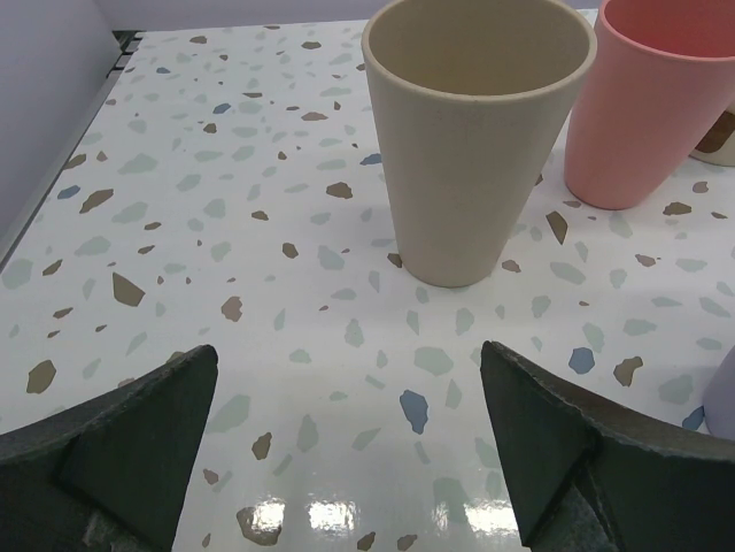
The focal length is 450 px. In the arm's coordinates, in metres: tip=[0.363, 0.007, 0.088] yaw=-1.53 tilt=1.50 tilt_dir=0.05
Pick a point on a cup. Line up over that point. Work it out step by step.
Cup: at (659, 85)
Where the gripper would land: (368, 432)
Gap right in the picture: about 0.142 m
Gap up in the picture: about 0.125 m
Picture right, in the arm's axes = (cos(yaw), sin(yaw)) = (cos(-1.53), sin(-1.53)) = (0.041, -0.999)
Picture up, in the arm's axes = (-sin(yaw), cos(yaw)) = (0.999, 0.041)
Move = gap right * picture right + gap up * picture up = 0.142 * (0.041, -0.999) + 0.125 * (0.999, 0.041) = (0.131, -0.137) m
New position = tip + move = (0.363, 0.007) + (0.131, -0.137) = (0.494, -0.130) m
Distance to move = sqrt(0.131^2 + (-0.137)^2) = 0.190 m
Lined up before the move (within 0.02 m)? 0.190 >= 0.02, so no
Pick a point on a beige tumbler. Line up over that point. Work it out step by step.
Beige tumbler: at (476, 79)
Where the gripper would land: (368, 432)
Gap right in the picture: about 0.059 m
Gap up in the picture: about 0.139 m
Picture right, in the arm's axes = (cos(yaw), sin(yaw)) = (cos(-1.53), sin(-1.53)) = (0.041, -0.999)
Picture up, in the arm's axes = (-sin(yaw), cos(yaw)) = (0.999, 0.041)
Move = gap right * picture right + gap up * picture up = 0.059 * (0.041, -0.999) + 0.139 * (0.999, 0.041) = (0.141, -0.053) m
New position = tip + move = (0.363, 0.007) + (0.141, -0.053) = (0.504, -0.046) m
Distance to move = sqrt(0.141^2 + (-0.053)^2) = 0.151 m
Lined up before the move (within 0.02 m)? 0.151 >= 0.02, so no
